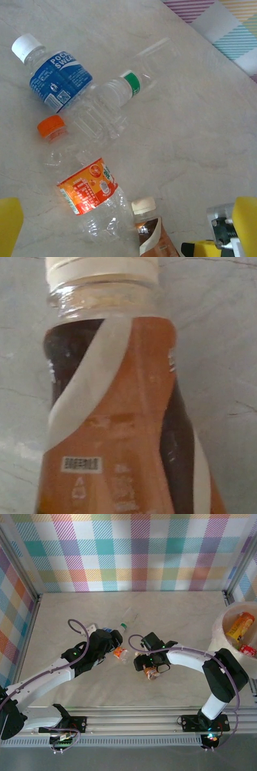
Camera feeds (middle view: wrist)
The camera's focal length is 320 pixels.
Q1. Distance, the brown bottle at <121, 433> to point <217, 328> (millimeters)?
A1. 55

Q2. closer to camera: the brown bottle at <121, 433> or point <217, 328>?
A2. brown bottle at <121, 433>

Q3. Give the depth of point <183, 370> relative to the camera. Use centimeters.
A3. 10.9

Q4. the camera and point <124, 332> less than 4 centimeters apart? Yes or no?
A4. No.

